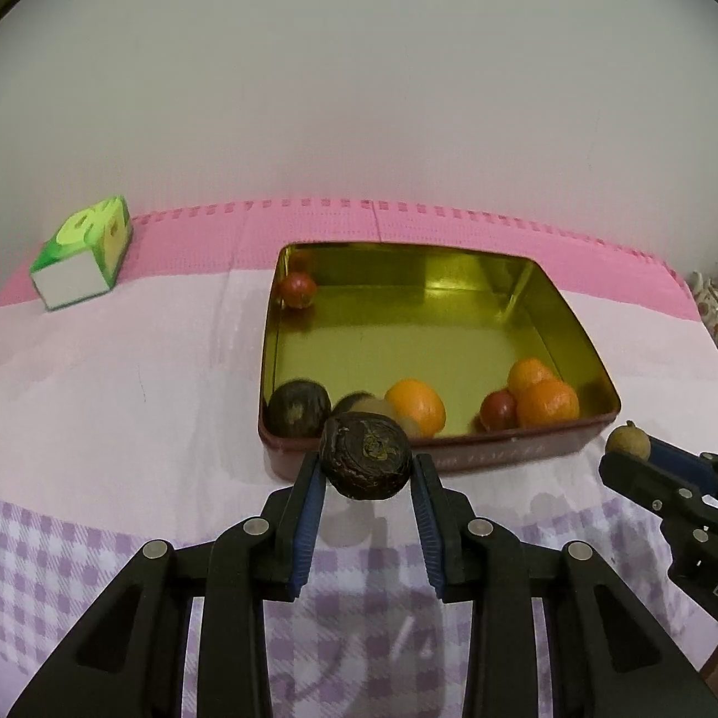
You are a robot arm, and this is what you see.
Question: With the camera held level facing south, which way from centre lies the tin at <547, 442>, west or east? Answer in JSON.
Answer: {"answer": "west"}

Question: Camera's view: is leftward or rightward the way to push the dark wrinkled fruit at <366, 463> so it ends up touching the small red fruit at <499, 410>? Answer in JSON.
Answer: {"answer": "rightward"}

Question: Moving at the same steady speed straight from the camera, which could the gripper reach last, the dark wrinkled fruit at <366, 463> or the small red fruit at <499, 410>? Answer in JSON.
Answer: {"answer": "the small red fruit"}

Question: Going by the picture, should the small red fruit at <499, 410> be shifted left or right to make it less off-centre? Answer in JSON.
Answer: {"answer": "left"}

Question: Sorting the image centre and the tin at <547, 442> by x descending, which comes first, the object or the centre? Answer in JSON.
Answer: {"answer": "the object"}

